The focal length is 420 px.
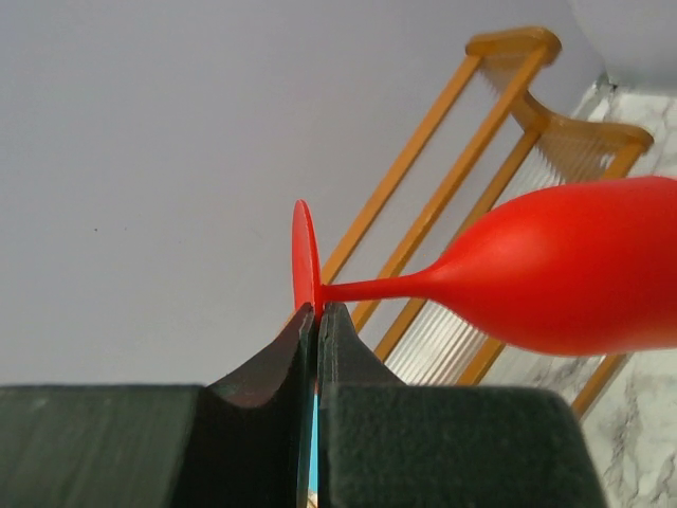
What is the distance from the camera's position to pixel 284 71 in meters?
0.50

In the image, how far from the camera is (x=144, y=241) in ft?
1.67

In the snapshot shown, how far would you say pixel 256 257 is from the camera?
1.893 feet

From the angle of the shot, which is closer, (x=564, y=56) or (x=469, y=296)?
(x=469, y=296)

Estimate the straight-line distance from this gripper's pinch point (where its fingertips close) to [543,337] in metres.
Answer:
0.09

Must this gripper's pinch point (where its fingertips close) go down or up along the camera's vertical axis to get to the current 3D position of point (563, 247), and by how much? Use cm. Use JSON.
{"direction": "up", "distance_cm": 2.3}

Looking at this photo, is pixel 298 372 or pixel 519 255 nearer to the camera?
pixel 298 372

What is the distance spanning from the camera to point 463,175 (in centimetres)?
37.1

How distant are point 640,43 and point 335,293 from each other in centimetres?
70.0

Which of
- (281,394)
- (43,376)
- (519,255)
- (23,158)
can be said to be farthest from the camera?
(43,376)

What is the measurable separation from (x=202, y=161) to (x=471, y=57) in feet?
1.08

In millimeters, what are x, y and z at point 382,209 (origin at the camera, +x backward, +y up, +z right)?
(-447, 54, 43)

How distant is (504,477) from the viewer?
0.03 m

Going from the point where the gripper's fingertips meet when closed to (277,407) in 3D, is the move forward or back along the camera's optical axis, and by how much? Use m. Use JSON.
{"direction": "back", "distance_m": 0.096}

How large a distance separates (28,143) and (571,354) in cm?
51.8

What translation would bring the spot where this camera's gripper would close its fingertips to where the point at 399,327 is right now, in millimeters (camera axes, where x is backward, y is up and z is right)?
(-378, -68, 79)

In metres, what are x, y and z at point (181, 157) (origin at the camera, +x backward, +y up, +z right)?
(-0.489, 0.121, -0.191)

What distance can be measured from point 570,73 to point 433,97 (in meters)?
0.26

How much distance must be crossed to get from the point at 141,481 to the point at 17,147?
52.5 cm

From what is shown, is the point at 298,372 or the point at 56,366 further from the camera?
the point at 56,366

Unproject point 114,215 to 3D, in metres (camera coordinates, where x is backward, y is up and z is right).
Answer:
(-0.483, 0.052, -0.267)

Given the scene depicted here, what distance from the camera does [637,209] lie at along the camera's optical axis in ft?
0.52

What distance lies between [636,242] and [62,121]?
50.9cm

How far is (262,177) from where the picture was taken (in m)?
0.54

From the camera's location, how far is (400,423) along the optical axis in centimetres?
3.1

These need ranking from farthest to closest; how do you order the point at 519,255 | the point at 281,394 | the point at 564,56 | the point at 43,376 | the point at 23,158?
the point at 564,56, the point at 43,376, the point at 23,158, the point at 519,255, the point at 281,394

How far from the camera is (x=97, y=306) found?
20.27 inches
